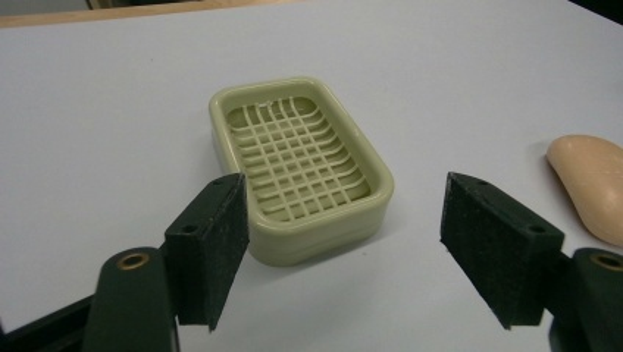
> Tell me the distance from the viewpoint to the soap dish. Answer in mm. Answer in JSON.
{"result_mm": 200}
